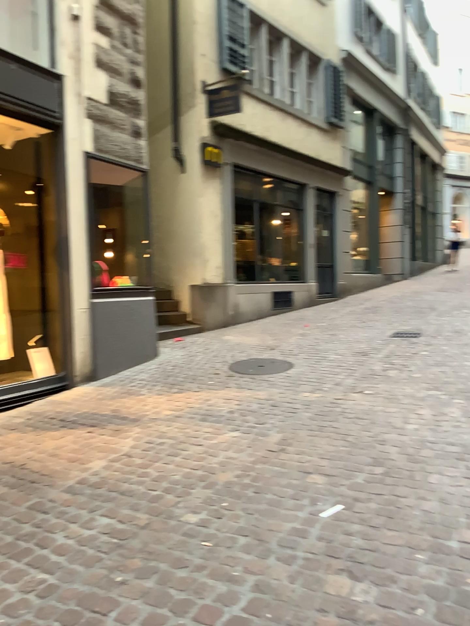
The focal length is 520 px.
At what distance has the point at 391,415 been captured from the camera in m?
3.74

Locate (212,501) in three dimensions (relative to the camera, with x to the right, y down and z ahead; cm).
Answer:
(-11, 101, 269)

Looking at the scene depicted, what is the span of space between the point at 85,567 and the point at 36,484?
98 cm

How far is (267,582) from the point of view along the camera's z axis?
2016 millimetres

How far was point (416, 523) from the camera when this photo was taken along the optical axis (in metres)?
2.33

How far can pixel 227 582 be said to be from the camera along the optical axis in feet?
6.68

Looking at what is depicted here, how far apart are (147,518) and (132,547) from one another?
0.25m

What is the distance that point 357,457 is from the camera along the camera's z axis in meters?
3.09

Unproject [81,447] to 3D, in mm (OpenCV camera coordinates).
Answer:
(-1049, 969, 3553)

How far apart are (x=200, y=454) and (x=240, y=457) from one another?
0.26 m

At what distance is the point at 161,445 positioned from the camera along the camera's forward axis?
352 centimetres

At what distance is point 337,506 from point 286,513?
0.26 metres

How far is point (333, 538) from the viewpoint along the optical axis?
227cm

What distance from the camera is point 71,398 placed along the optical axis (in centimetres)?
477

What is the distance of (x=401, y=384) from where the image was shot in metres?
4.51

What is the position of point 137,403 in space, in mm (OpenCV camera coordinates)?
(-842, 847, 4508)
